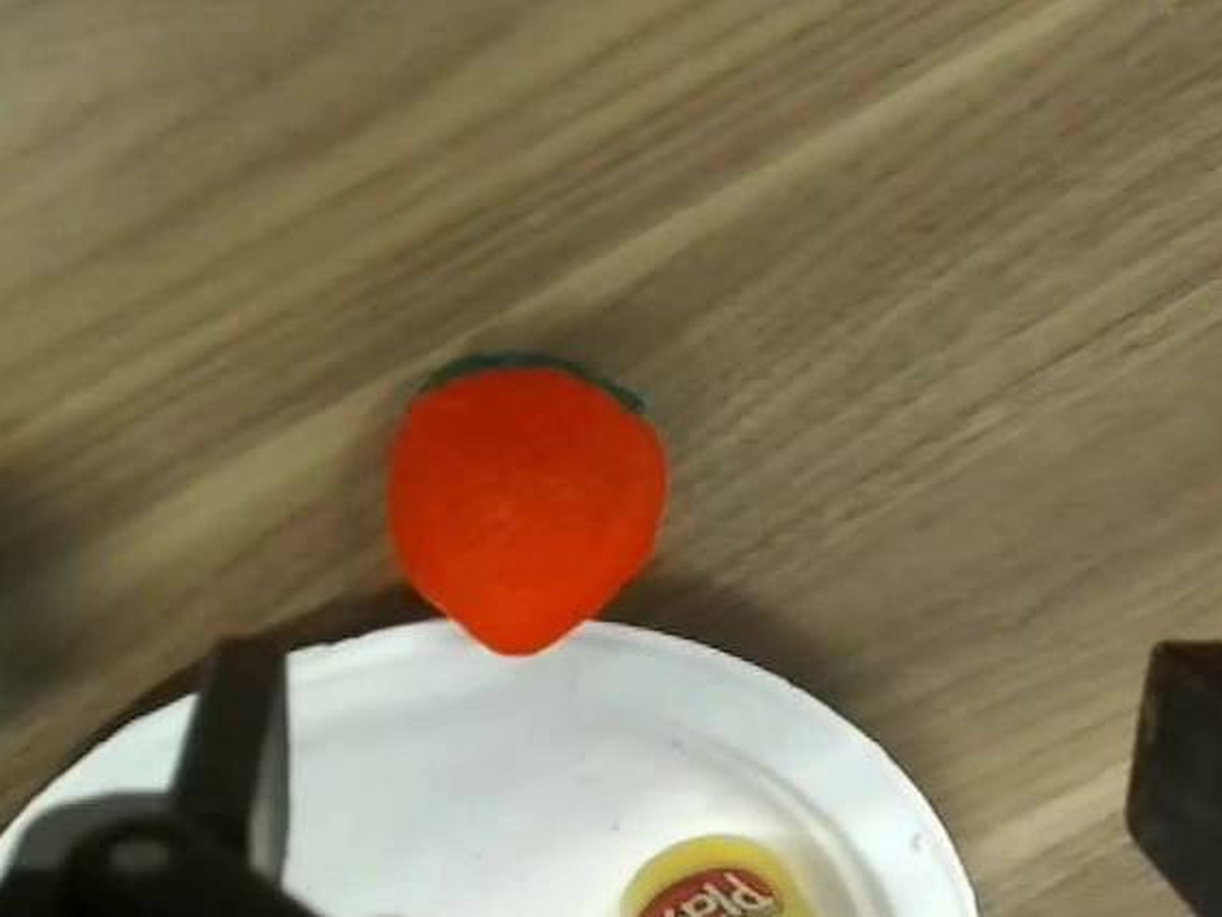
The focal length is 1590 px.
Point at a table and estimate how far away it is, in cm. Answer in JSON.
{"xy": [1086, 11], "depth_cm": 26.5}
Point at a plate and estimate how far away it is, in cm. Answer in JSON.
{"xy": [456, 814], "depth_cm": 31.4}
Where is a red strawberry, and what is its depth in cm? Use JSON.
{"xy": [523, 506], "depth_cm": 24.2}
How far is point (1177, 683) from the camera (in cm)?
15.1
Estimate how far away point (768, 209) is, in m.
0.272
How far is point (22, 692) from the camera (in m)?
0.291
